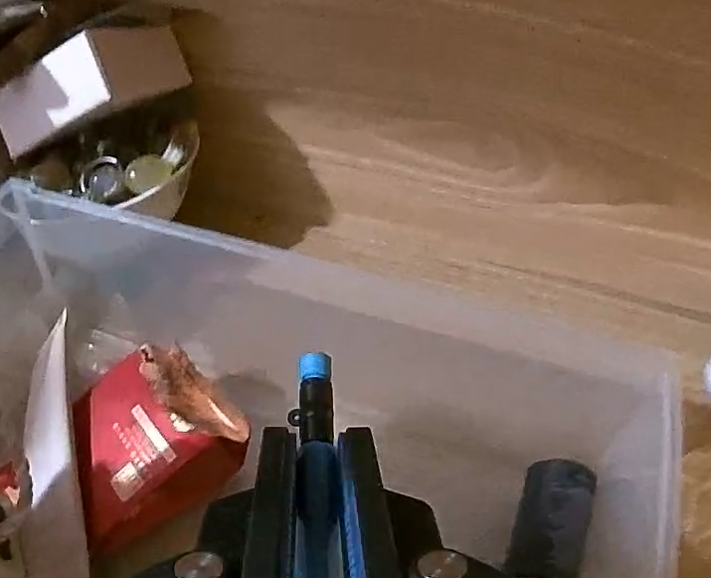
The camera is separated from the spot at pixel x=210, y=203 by 34.4 cm.
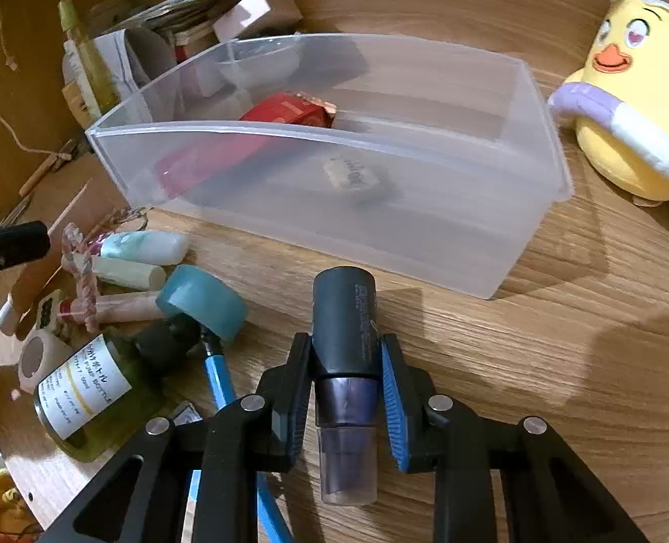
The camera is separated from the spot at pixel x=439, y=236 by 11.7 cm.
